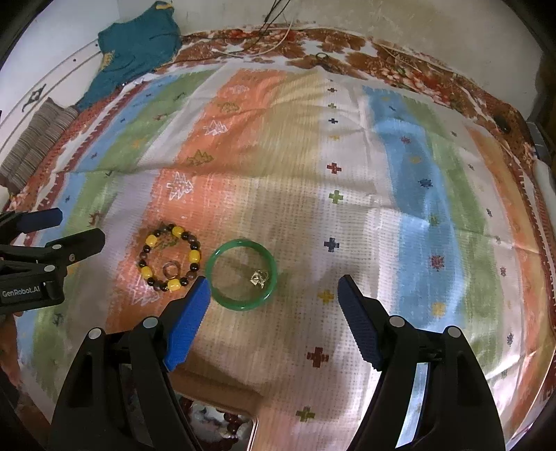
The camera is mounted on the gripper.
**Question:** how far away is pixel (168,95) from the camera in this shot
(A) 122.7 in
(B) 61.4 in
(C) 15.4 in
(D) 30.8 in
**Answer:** C

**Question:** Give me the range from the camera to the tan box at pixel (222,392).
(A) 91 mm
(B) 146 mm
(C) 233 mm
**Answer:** B

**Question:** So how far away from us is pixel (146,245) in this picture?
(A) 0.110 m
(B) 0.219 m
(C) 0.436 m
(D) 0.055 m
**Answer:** B

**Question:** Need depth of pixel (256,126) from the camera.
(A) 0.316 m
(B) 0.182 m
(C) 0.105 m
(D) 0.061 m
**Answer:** A

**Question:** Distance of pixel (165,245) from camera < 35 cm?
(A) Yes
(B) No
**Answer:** A

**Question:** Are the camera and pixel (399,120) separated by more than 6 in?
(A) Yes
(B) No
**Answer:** A

